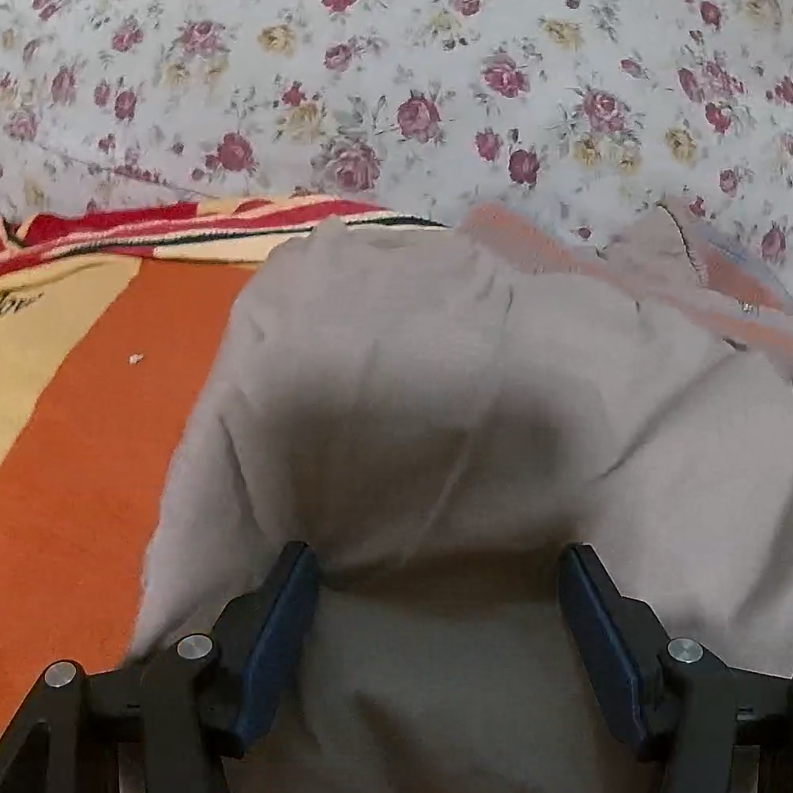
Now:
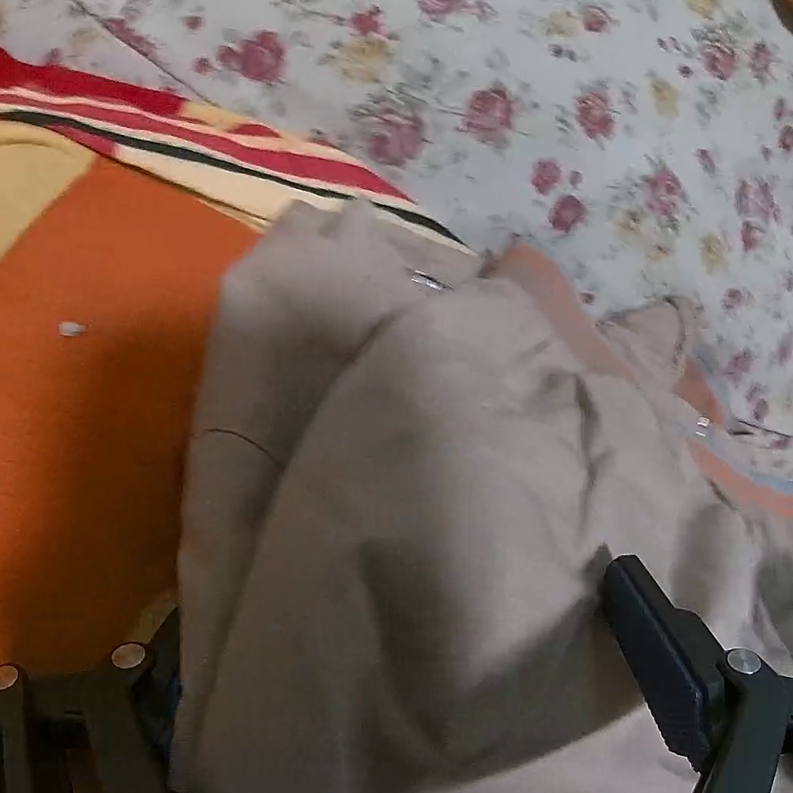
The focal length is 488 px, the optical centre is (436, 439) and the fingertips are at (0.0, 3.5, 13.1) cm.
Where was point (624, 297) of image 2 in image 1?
[617, 218]
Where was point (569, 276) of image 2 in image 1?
[548, 218]
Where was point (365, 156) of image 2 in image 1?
[340, 191]
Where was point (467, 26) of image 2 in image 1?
[368, 62]
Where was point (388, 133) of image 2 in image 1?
[350, 167]
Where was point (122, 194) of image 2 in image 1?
[166, 278]
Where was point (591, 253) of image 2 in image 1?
[565, 191]
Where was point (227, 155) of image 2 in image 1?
[238, 228]
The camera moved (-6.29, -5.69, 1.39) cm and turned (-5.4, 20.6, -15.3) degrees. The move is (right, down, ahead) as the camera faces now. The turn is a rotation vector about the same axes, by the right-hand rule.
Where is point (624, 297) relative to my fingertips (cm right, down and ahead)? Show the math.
In image 1: (617, 218)
Lens distortion: too large to triangulate
Depth by eye ≈ 26.9 cm
Right of the camera ≈ 11.3 cm
Down from the camera ≈ -8.6 cm
Offset = (right, down, depth) − fingertips = (11.3, -8.6, 26.9) − (0.0, 3.5, 13.1) = (11.3, -12.1, 13.8) cm
Between the fingers? no
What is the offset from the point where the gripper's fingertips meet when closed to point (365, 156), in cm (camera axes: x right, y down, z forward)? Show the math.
In image 1: (340, 191)
Lens distortion: large, but it has little effect on this depth
With the camera's turn undone = (340, 191) rotated by (5.4, -20.6, 15.3) degrees = (219, 47)
Disparity in x = 219 − 365 = -146 px
Pixels from centre = 219 − 436 = -217 px
Depth = (focal length × move right − pixels from centre × move ahead) / disparity = (488 × (-6.29) − (-217) × 1.39) / (-146) = (-3069.52 − (-301.63)) / (-146) = -2767.89 / (-146) = 19.0 cm
Right of the camera ≈ -3.2 cm
Down from the camera ≈ -12.6 cm
Offset = (right, down, depth) − fingertips = (-3.2, -12.6, 19.0) − (0.0, 3.5, 13.1) = (-3.2, -16.1, 5.9) cm
Between the fingers? no
